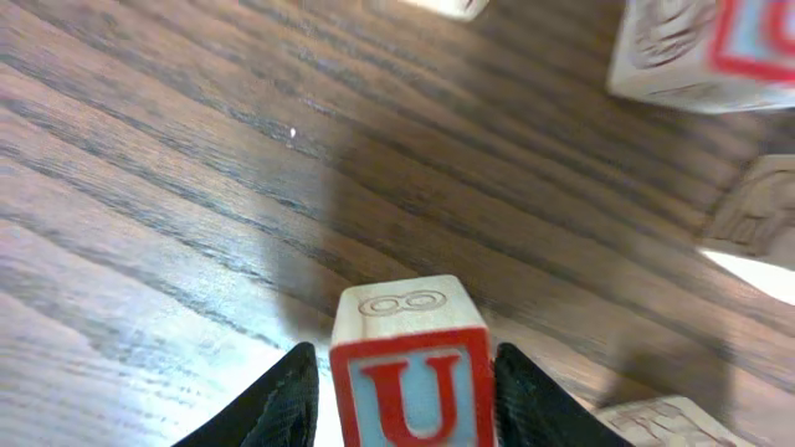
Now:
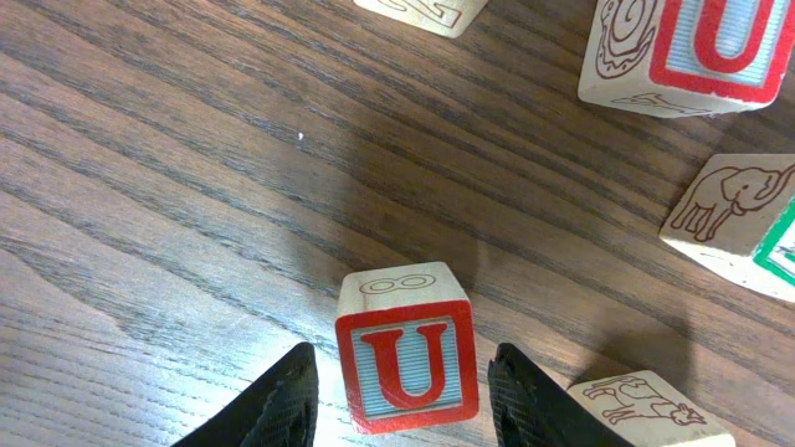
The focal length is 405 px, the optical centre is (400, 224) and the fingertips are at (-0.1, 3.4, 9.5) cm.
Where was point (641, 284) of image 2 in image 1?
[676, 301]
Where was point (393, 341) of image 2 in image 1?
[397, 375]
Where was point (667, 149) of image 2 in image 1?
[709, 149]
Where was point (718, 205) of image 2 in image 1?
[772, 214]
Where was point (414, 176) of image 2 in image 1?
[422, 180]
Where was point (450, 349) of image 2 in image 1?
[463, 385]
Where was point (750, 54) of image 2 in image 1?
out of view
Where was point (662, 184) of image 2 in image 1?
[702, 188]
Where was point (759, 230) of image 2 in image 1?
out of view
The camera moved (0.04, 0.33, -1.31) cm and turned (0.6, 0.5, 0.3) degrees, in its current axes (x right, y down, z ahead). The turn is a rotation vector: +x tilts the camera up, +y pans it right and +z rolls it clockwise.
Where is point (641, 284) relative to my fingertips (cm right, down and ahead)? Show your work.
Same point in image 1: (676, 301)
Lens distortion: small
Corrected for the turn = (676, 301) rotated by (-0.6, -0.5, -0.3) degrees = (672, 304)
Shift in x = 672 - 641 = 31 px
Pixels from centre = 672 - 400 = 272 px
Depth = (focal length · move right - pixels from centre · move ahead) / shift = (405 · 0.04 - 272 · (-1.31)) / 31 = (16.2 - (-356.32)) / 31 = 372.52 / 31 = 12.0 cm
Right of the camera = (x - centre x) · depth / focal length = (641 - 400) · 12.0 / 405 = 7.1 cm
Down from the camera = (y - centre y) · depth / focal length = (284 - 224) · 12.0 / 405 = 1.8 cm
From the fingertips = (right, down, depth) - fingertips = (7.1, 1.8, 12.0) - (-0.1, 3.4, 9.5) = (7.2, -1.6, 2.5) cm
Between the fingers? no
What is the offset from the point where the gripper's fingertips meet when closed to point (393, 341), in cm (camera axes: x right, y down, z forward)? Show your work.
Same point in image 1: (397, 375)
Lens distortion: small
Corrected for the turn = (397, 375) rotated by (-0.6, -0.5, -0.3) degrees = (394, 380)
Shift in y = 380 - 341 = 39 px
Pixels from centre = 380 - 224 = 156 px
Depth = (focal length · move down - pixels from centre · move ahead) / shift = (405 · 0.33 - 156 · (-1.31)) / 39 = (133.65 - (-204.36)) / 39 = 338.01 / 39 = 8.7 cm
Right of the camera = (x - centre x) · depth / focal length = (393 - 400) · 8.7 / 405 = -0.2 cm
Down from the camera = (y - centre y) · depth / focal length = (341 - 224) · 8.7 / 405 = 2.5 cm
From the fingertips = (right, down, depth) - fingertips = (-0.2, 2.5, 8.7) - (-0.1, 3.4, 9.5) = (-0.1, -0.9, -0.8) cm
Between the fingers? maybe
